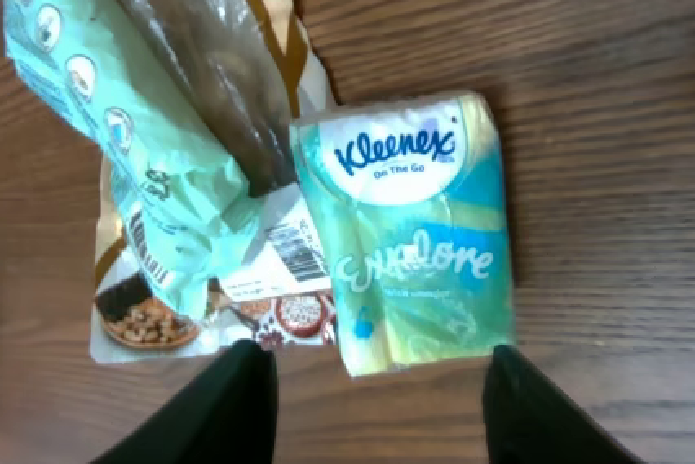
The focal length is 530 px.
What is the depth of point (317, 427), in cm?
23.9
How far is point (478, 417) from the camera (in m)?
0.190
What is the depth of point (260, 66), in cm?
16.9
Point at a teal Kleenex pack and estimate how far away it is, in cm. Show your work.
Pixel: (398, 162)
Edges: (388, 103), (432, 359)
Size in pixels = sqrt((432 - 388)^2 + (359 - 103)^2) = 260 px
Actual size: about 7.1 cm
Distance from the camera = focal length * actual size / size in pixels = 530 * 7.1 / 260 = 14.5 cm
